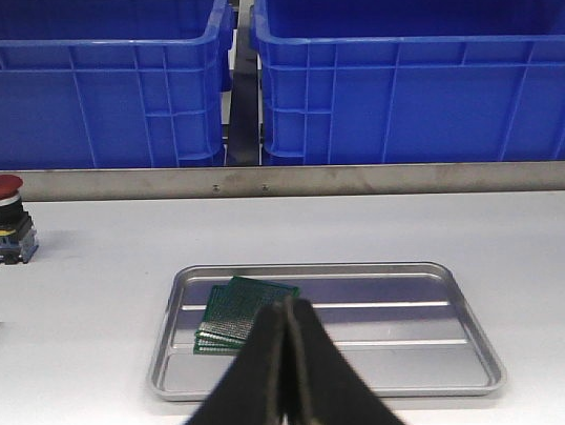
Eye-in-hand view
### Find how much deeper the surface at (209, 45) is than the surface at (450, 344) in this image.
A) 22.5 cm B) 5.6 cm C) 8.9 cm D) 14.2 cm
D)

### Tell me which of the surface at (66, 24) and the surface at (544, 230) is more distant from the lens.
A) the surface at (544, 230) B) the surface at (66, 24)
B)

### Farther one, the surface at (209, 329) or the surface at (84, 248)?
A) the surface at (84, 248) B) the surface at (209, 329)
A)

